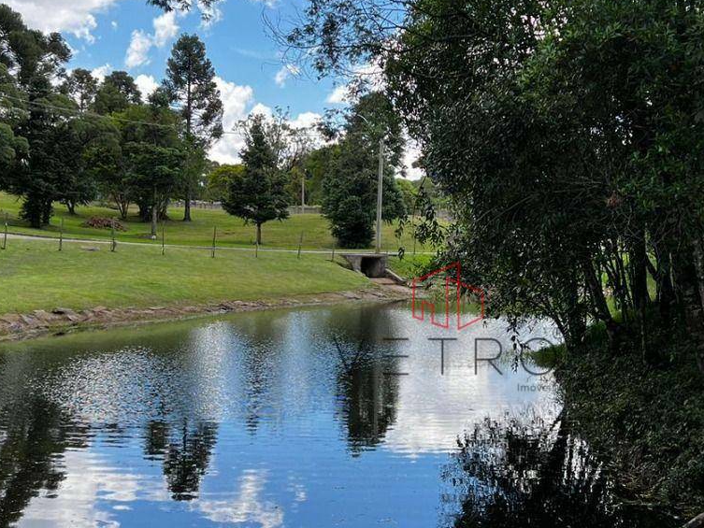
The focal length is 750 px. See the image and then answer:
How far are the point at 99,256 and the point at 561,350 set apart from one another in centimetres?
2790

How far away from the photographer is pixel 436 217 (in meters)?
13.7

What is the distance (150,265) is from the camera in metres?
41.7

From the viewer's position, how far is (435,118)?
12.5 m

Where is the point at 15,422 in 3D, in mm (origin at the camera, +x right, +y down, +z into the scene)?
(-6704, 3200, 15435)

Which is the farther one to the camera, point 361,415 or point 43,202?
point 43,202

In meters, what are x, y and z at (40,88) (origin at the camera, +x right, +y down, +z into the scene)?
(-25.64, -14.51, 64.54)

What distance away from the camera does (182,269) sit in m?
42.6

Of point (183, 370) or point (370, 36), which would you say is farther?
point (183, 370)

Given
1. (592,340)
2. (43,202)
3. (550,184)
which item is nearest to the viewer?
(550,184)

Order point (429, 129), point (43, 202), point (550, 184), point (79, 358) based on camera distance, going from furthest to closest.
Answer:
point (43, 202) → point (79, 358) → point (429, 129) → point (550, 184)

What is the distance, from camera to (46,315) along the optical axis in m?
29.5

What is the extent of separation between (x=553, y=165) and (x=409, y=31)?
4.31 metres

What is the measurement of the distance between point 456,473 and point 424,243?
4643mm

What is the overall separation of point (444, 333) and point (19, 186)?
37.6 metres

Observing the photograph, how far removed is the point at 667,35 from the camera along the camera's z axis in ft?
25.9

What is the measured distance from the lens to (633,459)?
40.0ft

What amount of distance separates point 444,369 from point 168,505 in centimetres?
1374

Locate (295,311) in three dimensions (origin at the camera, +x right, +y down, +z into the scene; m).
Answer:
(-2.92, 2.57, 40.12)

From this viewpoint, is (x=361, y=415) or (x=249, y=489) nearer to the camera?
(x=249, y=489)

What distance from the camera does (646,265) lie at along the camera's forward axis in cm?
1424

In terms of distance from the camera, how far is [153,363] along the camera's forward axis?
2293cm

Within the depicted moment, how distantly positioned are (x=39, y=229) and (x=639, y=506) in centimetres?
5187
